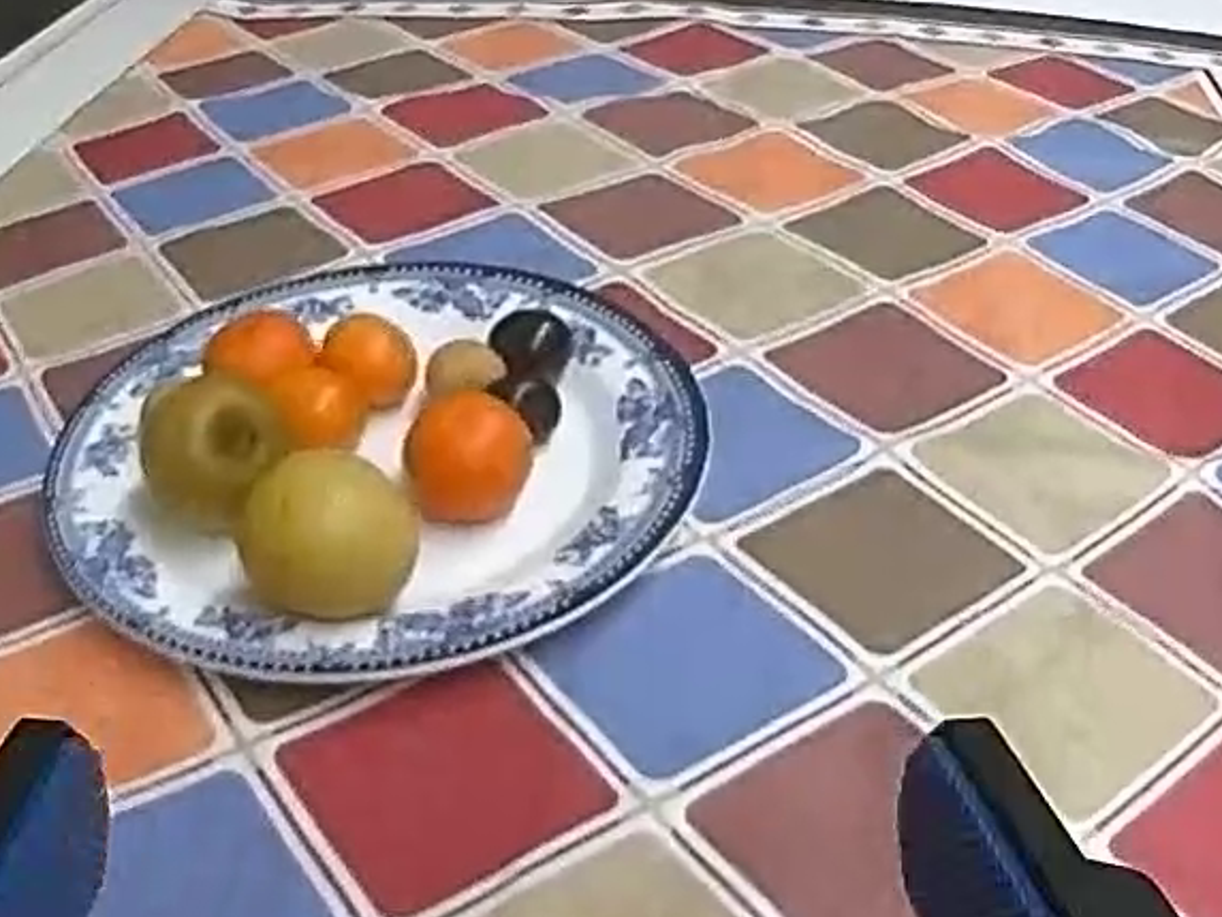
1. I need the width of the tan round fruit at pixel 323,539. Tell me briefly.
I'd estimate 5.1cm.
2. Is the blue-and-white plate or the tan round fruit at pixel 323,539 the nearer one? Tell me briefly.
The closer one is the tan round fruit.
